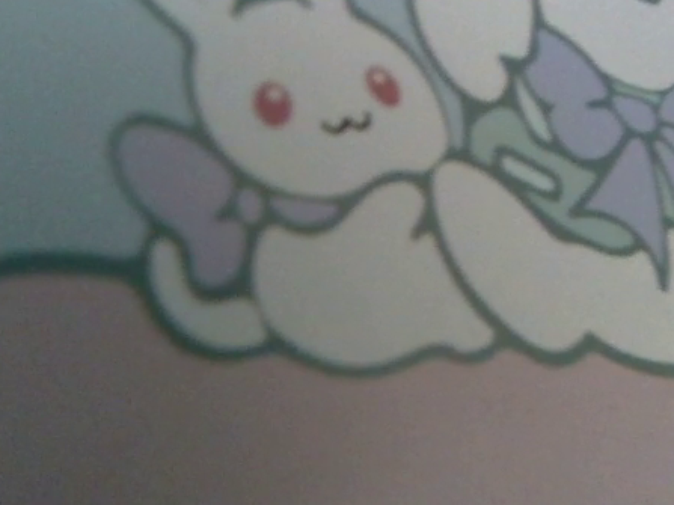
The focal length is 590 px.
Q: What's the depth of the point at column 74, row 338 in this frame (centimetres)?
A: 2.8 centimetres
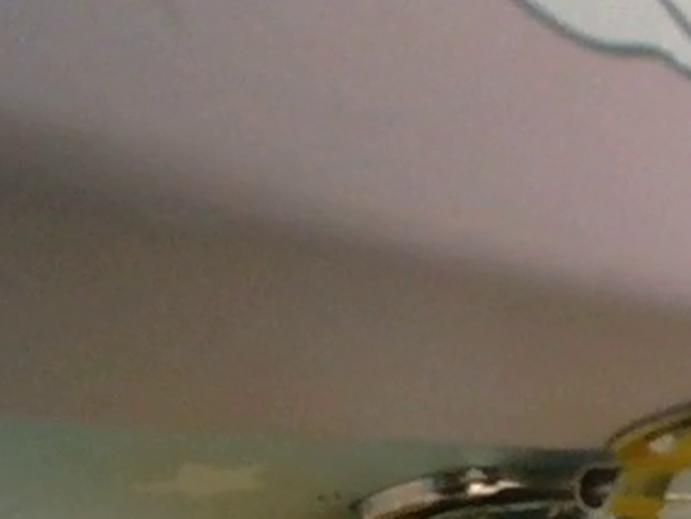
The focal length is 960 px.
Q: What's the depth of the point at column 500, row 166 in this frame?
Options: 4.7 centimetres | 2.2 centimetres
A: 4.7 centimetres
